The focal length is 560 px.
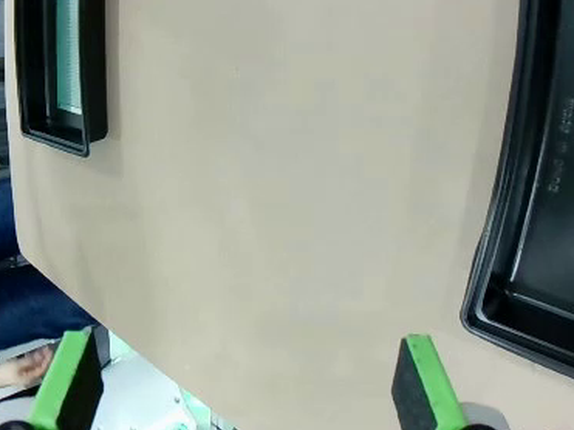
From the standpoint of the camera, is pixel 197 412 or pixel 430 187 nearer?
pixel 430 187

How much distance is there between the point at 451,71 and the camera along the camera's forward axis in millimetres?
261

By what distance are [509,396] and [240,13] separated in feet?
0.928

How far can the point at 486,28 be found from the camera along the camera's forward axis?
0.799 ft

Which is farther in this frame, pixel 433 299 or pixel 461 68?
pixel 433 299

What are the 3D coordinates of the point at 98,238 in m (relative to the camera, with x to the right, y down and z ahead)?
(-0.187, 0.025, 0.528)

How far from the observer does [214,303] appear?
42.8 cm

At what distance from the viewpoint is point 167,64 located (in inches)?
15.60

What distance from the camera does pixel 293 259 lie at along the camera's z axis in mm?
361

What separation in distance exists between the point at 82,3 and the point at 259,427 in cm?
37.4

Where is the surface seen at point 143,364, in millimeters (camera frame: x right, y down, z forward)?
(-200, 212, 745)

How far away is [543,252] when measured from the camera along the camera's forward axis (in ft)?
0.824

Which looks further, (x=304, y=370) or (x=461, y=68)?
(x=304, y=370)

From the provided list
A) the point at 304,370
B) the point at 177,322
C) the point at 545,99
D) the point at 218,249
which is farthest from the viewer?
the point at 177,322

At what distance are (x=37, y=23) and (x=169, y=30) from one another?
0.204 meters

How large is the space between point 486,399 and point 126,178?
0.339m

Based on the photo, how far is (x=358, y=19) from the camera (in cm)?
28.7

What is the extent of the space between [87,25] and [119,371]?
50.4 cm

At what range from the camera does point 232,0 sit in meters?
0.340

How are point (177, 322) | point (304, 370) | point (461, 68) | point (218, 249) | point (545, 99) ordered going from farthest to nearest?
point (177, 322) > point (218, 249) > point (304, 370) > point (461, 68) > point (545, 99)

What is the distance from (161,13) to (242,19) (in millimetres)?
85

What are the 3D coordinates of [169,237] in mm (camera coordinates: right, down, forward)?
(-96, 19, 445)

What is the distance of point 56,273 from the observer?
615mm
